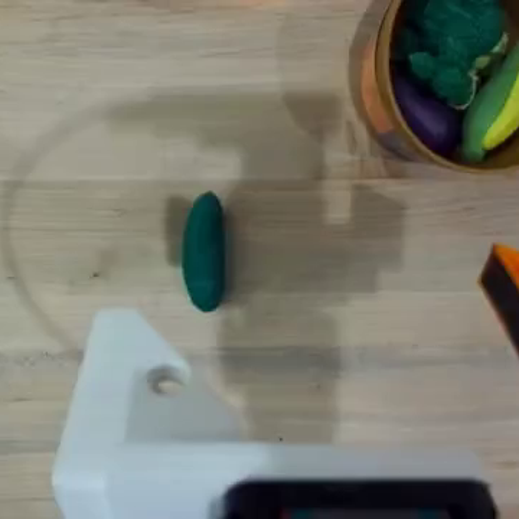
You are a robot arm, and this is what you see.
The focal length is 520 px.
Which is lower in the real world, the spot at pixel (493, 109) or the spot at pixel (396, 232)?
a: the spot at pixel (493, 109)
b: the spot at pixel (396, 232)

b: the spot at pixel (396, 232)

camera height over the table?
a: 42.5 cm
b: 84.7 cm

a: 42.5 cm

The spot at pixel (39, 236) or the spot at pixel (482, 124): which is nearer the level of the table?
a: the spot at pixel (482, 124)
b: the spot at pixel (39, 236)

b: the spot at pixel (39, 236)

